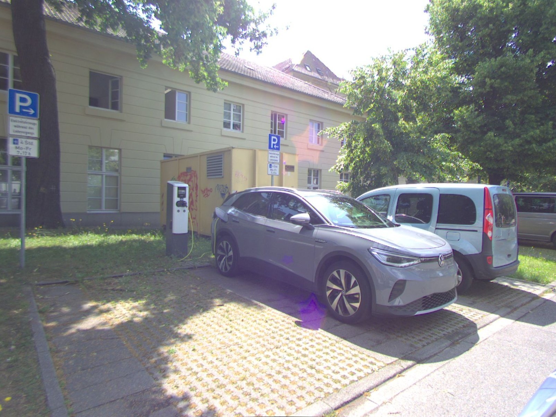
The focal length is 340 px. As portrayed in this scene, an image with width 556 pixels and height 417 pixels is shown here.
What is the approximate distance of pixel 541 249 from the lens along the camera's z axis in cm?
1141

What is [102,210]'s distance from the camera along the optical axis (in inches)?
607

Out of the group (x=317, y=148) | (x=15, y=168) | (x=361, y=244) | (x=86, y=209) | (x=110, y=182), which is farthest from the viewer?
(x=317, y=148)

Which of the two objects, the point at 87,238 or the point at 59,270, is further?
the point at 87,238

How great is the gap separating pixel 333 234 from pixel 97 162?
47.0 feet

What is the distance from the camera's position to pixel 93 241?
9258 mm

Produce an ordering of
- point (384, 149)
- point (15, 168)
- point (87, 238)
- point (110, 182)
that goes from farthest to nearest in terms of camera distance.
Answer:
1. point (110, 182)
2. point (15, 168)
3. point (384, 149)
4. point (87, 238)

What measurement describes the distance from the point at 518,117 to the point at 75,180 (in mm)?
17879

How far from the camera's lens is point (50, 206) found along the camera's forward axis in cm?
1181

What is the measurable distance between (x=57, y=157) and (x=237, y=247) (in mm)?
9286

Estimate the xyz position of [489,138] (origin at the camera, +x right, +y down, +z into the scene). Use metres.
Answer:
(8.18, -2.61, 13.16)

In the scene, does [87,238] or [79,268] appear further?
[87,238]

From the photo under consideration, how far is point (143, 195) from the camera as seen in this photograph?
16.3 m

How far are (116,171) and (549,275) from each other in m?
15.9

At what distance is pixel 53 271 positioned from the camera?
590cm

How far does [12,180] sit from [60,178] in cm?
159

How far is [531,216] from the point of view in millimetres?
12362

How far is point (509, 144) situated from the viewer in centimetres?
1252

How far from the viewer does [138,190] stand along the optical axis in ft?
52.9

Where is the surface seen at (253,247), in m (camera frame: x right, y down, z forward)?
(-0.39, 0.62, 5.66)

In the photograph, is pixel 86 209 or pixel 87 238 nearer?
pixel 87 238

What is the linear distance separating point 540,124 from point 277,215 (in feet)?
41.6

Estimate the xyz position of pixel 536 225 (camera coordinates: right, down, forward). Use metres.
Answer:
(9.29, 0.57, 12.24)
